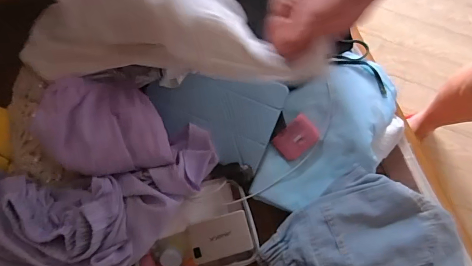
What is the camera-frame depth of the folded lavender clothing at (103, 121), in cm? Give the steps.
Edges: (31, 131), (166, 131)
Real size across the line of sight ≈ 23.1 cm
Size in the image = 166 − 31 = 135 px
Focal length ≈ 340 px
Depth = focal length × real size / size in the image = 340 × 23.1 / 135 = 58.2 cm
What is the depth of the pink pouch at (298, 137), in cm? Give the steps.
Edges: (280, 154), (313, 124)
Real size across the line of sight ≈ 8.0 cm
Size in the image = √((313 − 280)² + (154 − 124)²) = 45 px
Depth = focal length × real size / size in the image = 340 × 8.0 / 45 = 60.4 cm
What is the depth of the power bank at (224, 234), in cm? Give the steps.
Edges: (190, 246), (249, 229)
Real size across the line of sight ≈ 10.5 cm
Size in the image = √((249 − 190)² + (246 − 229)²) = 61 px
Depth = focal length × real size / size in the image = 340 × 10.5 / 61 = 58.5 cm
